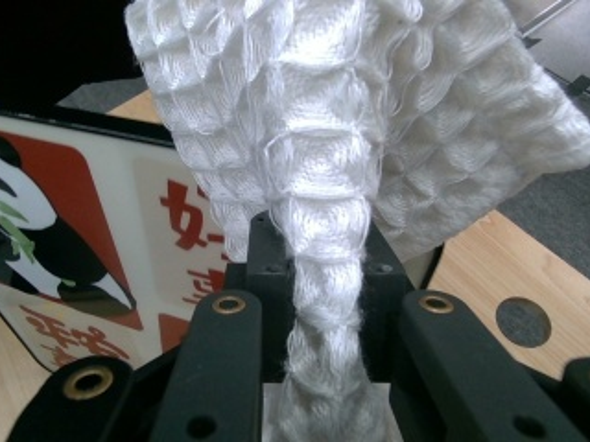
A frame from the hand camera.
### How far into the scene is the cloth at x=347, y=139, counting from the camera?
Around 7.5cm.

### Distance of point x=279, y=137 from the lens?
Around 7.5cm.

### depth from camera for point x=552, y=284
Around 41.3cm.

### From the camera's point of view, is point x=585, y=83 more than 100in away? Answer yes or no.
No.

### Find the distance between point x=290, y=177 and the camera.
Around 7.6cm.

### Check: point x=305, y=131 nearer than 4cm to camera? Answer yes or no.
No.

